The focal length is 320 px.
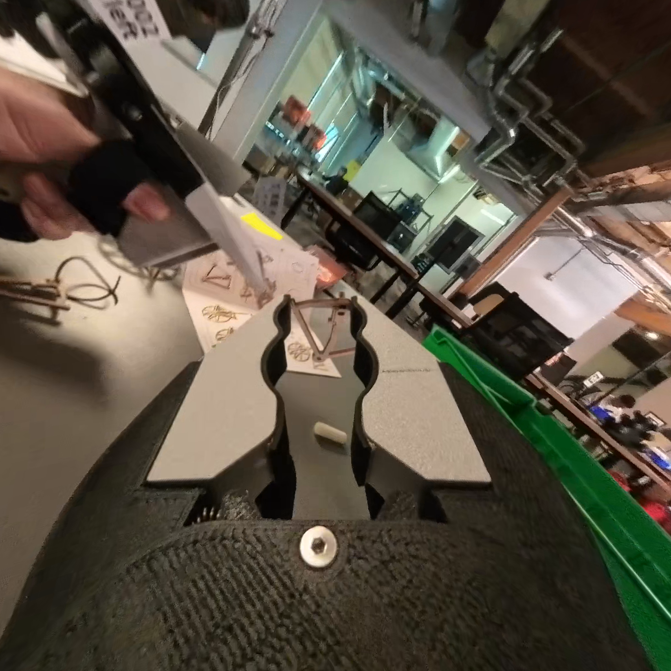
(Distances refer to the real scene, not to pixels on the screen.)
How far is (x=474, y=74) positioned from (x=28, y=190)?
207.62 inches

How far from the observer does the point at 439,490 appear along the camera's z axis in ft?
0.211

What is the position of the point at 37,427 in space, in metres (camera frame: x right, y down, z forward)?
(-0.128, 0.039, 0.131)

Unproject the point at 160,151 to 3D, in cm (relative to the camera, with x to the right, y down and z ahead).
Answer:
(-8.0, -8.4, 13.9)

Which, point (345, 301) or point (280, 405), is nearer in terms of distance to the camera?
point (280, 405)

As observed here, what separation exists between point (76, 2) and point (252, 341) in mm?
167

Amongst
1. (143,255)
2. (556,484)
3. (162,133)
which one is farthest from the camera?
(143,255)

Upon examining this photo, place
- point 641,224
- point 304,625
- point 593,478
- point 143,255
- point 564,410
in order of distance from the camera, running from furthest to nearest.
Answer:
point 641,224 → point 564,410 → point 593,478 → point 143,255 → point 304,625

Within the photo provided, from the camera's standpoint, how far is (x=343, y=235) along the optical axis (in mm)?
3174

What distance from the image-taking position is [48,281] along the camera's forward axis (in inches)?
7.25

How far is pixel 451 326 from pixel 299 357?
6.832ft

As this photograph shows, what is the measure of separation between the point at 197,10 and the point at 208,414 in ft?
0.721

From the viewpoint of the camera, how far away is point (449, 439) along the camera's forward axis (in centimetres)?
7.3

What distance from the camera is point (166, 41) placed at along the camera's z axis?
3135 mm

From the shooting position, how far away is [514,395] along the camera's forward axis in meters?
0.446

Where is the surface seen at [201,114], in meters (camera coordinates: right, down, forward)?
(-1.850, -3.054, 4.191)

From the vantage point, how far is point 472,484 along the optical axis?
0.213 ft

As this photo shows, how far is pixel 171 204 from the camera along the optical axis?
158mm

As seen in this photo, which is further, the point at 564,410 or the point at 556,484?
the point at 564,410

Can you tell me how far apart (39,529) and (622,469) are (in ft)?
23.174

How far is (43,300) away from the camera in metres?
0.172

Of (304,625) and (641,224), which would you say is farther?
(641,224)

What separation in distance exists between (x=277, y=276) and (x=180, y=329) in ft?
0.485
